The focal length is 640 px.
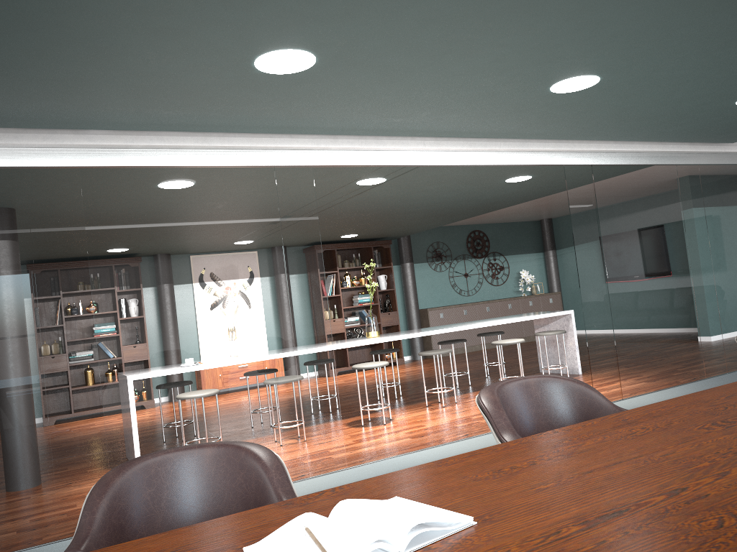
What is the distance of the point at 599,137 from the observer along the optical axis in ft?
15.2

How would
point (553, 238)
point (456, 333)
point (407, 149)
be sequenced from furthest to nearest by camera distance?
1. point (553, 238)
2. point (456, 333)
3. point (407, 149)

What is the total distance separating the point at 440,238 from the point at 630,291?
21.0ft

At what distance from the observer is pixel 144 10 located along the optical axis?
79.1 inches

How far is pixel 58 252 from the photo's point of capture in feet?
10.2

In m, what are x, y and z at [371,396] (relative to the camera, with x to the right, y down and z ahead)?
(0.03, 1.34, 7.07)

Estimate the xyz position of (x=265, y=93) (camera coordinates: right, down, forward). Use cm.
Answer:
(-47, -83, 290)

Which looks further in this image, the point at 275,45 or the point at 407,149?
the point at 407,149

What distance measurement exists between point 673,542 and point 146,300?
9.63 ft

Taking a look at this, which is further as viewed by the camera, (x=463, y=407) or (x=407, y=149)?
(x=463, y=407)

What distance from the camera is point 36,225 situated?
308cm

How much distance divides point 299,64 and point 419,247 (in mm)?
8544

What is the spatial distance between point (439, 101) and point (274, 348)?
63.3 inches

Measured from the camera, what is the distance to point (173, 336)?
3324 mm

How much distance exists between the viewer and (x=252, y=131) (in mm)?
3458

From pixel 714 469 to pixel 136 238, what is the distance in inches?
114

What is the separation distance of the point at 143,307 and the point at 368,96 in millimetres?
1558

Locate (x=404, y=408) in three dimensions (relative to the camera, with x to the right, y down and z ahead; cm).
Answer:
(34, 126, 603)

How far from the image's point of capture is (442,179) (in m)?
5.59

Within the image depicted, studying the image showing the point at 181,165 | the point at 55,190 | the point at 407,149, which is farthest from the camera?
the point at 407,149

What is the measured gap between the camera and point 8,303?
118 inches

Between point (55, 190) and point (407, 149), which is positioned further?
point (407, 149)

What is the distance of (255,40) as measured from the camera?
232 centimetres
